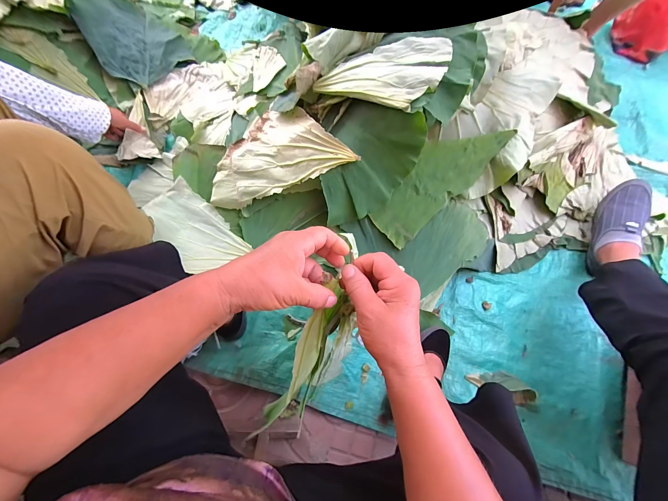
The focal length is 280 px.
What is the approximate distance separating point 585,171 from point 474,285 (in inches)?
19.36

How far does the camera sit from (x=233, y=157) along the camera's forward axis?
2.494 ft

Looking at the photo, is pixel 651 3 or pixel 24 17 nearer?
pixel 24 17

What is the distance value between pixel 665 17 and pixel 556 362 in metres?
1.338

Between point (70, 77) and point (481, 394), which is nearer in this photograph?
point (481, 394)

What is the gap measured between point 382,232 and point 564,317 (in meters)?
0.539

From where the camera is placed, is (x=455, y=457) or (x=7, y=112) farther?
(x=7, y=112)

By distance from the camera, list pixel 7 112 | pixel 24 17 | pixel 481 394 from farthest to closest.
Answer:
pixel 24 17 → pixel 7 112 → pixel 481 394

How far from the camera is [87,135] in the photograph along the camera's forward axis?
2.484 feet

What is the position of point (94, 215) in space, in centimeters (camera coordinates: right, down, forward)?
(-38.2, -5.5, 44.9)

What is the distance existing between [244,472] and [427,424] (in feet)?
0.772

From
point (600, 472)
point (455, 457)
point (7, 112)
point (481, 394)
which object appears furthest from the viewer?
point (600, 472)

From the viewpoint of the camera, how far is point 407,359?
9.49 inches

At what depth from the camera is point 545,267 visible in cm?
80.0

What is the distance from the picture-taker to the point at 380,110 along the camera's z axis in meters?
0.610

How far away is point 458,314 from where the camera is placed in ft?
2.448

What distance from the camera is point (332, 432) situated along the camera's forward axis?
2.161 feet

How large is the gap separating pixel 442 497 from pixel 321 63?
0.779 metres

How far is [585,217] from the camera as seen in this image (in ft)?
2.746

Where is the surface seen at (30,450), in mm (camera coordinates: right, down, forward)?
(-186, 122, 172)

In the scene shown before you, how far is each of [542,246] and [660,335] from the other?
402 mm

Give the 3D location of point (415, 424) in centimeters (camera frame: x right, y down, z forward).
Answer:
(6.9, 14.8, 23.9)

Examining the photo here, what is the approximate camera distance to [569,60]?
78.1cm
